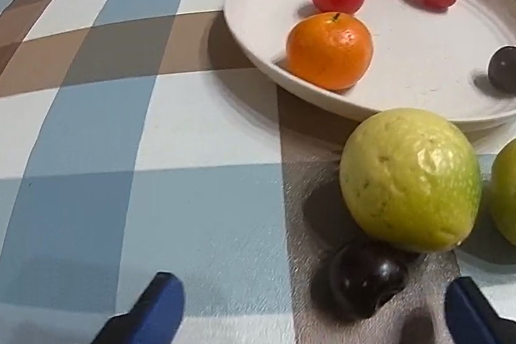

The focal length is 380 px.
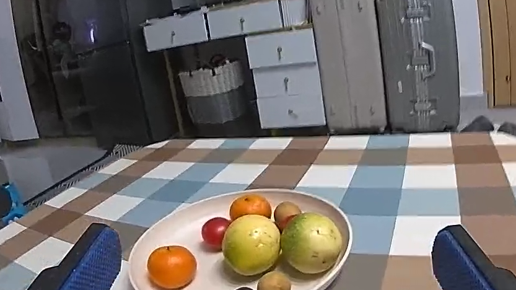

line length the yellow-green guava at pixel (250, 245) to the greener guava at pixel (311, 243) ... 4.8 cm.
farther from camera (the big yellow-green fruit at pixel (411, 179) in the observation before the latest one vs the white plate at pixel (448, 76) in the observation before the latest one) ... The white plate.
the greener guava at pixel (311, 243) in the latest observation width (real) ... 5.2 cm.
